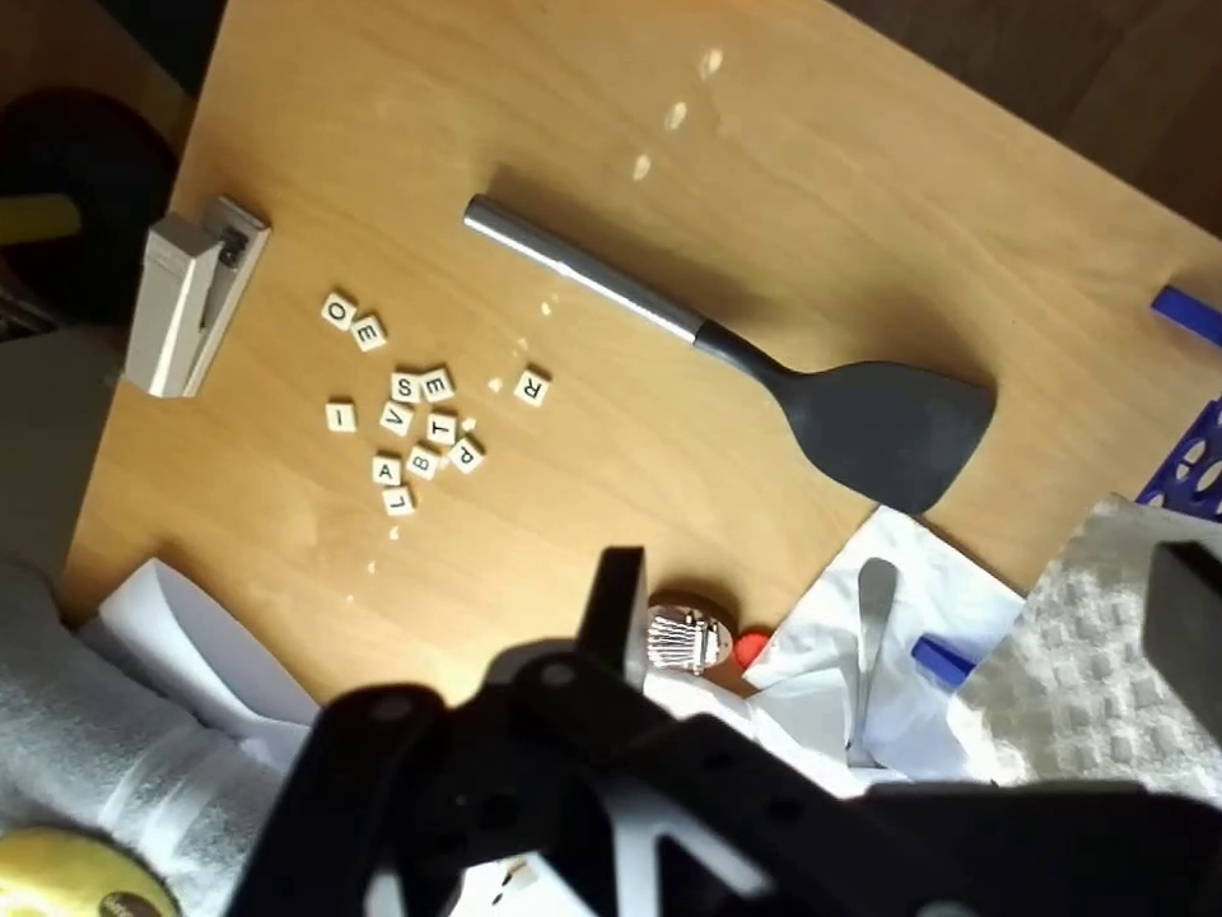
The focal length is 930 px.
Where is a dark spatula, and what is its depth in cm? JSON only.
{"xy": [880, 427], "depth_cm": 55.5}
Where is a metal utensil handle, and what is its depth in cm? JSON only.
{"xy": [877, 599], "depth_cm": 61.7}
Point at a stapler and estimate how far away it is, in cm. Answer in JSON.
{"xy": [189, 303], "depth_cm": 58.1}
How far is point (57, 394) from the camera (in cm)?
123.9
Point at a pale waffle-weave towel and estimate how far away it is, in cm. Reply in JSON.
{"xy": [1090, 664], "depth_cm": 38.3}
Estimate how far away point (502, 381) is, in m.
0.61
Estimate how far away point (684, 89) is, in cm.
52.7
